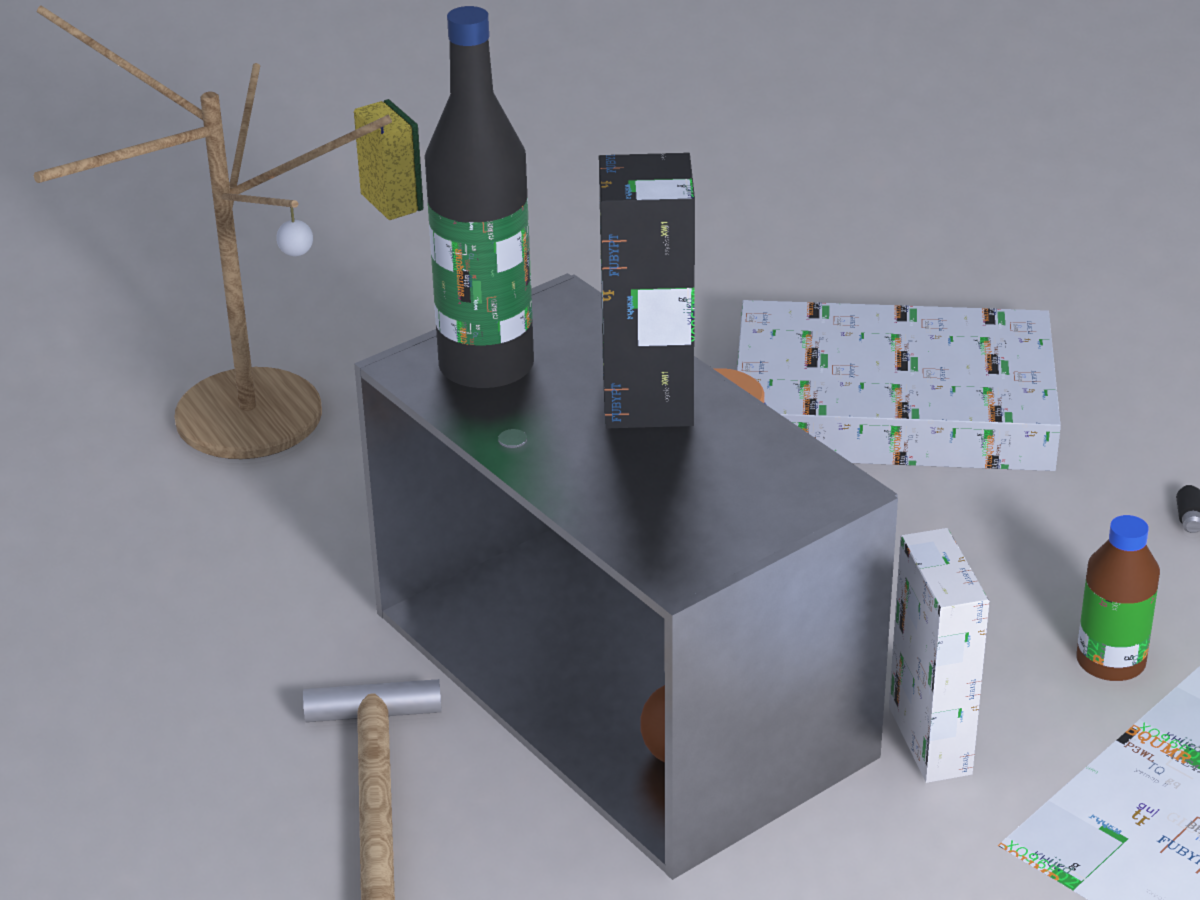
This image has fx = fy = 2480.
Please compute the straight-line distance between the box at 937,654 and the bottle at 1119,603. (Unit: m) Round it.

0.2 metres

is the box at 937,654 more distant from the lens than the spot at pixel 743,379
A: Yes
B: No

B

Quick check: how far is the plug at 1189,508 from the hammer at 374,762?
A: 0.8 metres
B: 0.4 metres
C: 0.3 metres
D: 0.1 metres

A

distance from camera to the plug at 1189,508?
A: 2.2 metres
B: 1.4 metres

A

